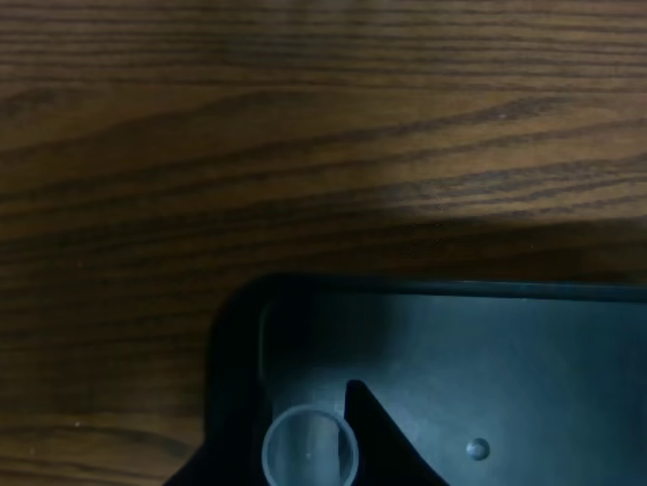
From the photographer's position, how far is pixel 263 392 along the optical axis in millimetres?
160

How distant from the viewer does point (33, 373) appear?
0.158 m

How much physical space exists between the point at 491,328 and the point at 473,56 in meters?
0.103

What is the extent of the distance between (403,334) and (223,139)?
9.9 centimetres

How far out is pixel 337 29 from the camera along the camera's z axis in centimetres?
16.6

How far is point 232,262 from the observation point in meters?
0.162

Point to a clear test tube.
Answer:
(307, 429)

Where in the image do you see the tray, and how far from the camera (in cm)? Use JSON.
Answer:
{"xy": [529, 366], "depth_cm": 16.6}

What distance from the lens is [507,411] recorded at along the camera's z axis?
0.165 meters

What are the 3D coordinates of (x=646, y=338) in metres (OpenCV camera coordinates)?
(0.121, 0.036, 0.168)

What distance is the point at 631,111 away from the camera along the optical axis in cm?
17.1

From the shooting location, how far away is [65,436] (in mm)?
158

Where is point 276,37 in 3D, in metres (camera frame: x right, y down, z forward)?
(-0.018, -0.078, 0.164)

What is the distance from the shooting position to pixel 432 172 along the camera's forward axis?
0.546 ft

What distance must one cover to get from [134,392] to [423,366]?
0.357ft

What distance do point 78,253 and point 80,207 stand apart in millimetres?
17
